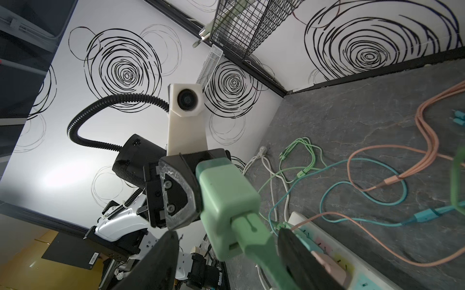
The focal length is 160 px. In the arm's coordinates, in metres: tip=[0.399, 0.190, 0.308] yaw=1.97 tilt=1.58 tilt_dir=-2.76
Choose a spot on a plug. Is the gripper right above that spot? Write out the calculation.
Plug: pixel (226, 201)
Where the gripper would land: (225, 236)
Gap right in the picture ≈ 0.023 m
Gap up in the picture ≈ -0.002 m
Picture right, in the arm's axes = (cos(yaw), sin(yaw)) = (cos(1.97), sin(1.97)) = (-0.389, 0.921)
Picture up, in the arm's axes = (-sin(yaw), cos(yaw)) = (-0.921, -0.389)
Move = gap right × picture right + gap up × picture up = 0.023 × (-0.389, 0.921) + (-0.002) × (-0.921, -0.389) = (-0.007, 0.022) m
New position = tip + move = (0.399, 0.190) + (-0.007, 0.022) = (0.392, 0.212) m
Distance to move = √((-0.007)² + 0.022²) = 0.023 m
Lined up (within 0.02 m)? 0.023 ≥ 0.02, so no
